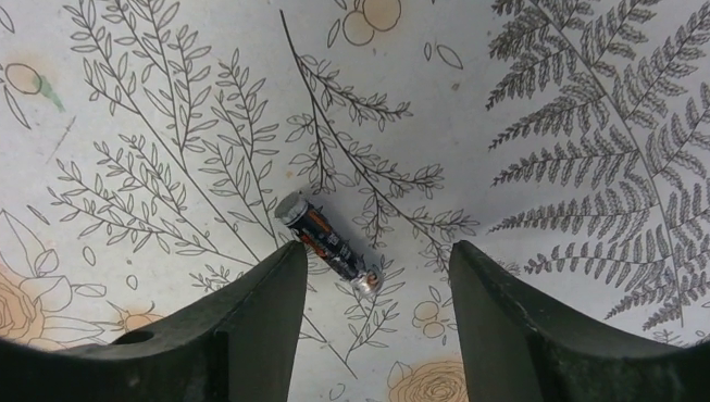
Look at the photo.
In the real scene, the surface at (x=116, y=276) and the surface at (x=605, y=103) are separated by six inches, point to point.
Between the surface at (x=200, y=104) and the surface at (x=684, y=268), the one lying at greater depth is the surface at (x=684, y=268).
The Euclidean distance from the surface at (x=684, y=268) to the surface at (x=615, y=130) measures three inches.
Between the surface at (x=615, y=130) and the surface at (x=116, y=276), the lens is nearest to the surface at (x=615, y=130).
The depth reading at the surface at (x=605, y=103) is five inches.
